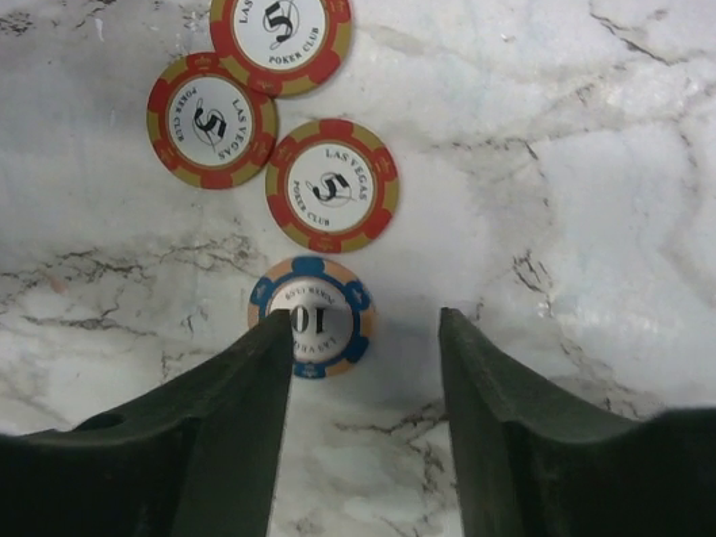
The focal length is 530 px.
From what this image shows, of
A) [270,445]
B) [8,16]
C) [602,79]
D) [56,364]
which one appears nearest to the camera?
[270,445]

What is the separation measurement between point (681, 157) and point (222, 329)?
5.82 inches

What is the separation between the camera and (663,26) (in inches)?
5.33

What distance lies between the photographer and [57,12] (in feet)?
0.53

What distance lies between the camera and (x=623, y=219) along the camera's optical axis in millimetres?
148

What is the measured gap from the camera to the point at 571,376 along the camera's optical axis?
161mm

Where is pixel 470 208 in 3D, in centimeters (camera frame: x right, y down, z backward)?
(3.3, -1.8, -15.5)

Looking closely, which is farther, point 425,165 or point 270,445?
point 425,165

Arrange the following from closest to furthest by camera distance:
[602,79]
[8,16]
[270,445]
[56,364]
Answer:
[270,445]
[602,79]
[8,16]
[56,364]

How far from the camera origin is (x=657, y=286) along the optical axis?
0.495ft

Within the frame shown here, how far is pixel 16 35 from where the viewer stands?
0.17 m

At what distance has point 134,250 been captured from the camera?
17.5 centimetres

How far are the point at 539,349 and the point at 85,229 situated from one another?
0.15 meters

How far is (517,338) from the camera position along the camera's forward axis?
0.529 ft

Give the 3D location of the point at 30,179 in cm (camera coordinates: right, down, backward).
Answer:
(-10.6, -2.9, -17.5)

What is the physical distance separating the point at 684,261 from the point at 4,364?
22.6 cm

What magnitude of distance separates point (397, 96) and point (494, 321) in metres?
0.07

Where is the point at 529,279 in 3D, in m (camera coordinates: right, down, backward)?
(0.051, 0.003, -0.156)

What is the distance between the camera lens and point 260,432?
0.360 feet

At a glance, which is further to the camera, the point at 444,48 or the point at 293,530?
the point at 293,530

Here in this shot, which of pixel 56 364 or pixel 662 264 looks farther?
pixel 56 364

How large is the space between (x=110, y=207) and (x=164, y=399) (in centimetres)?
10.6
